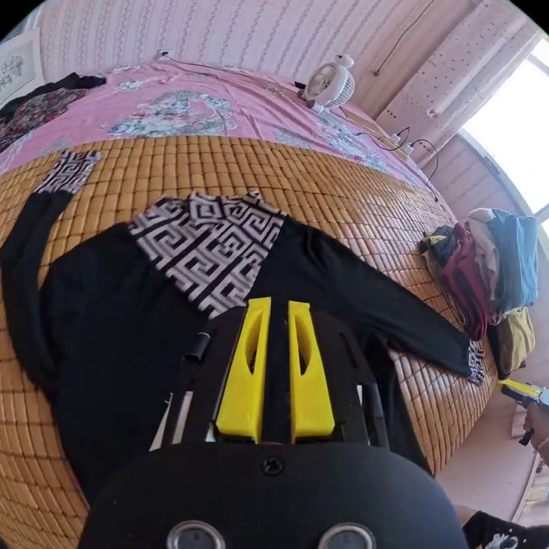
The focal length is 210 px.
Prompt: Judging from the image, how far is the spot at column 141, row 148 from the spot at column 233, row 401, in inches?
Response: 21.0 inches

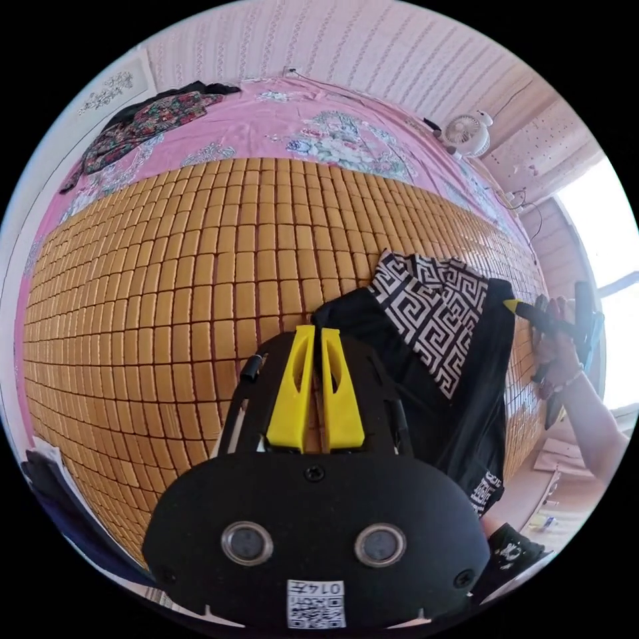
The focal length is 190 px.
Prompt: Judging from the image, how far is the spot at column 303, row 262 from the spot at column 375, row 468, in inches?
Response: 8.3 inches

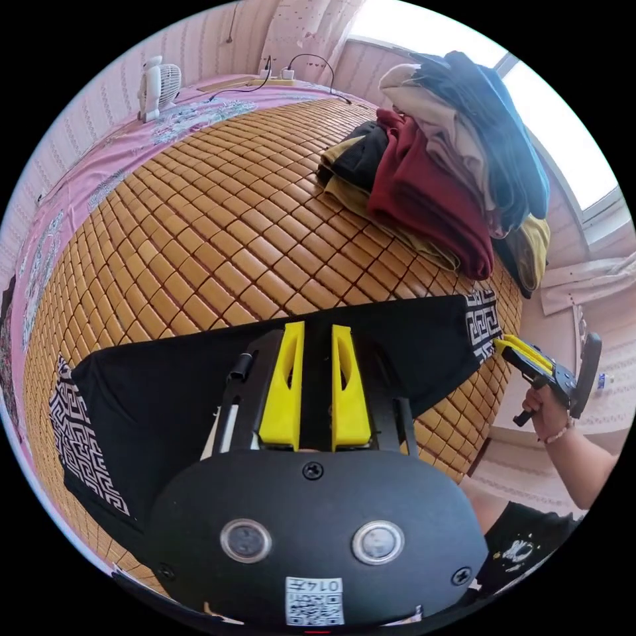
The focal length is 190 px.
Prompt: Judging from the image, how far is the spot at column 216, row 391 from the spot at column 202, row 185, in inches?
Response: 12.1 inches

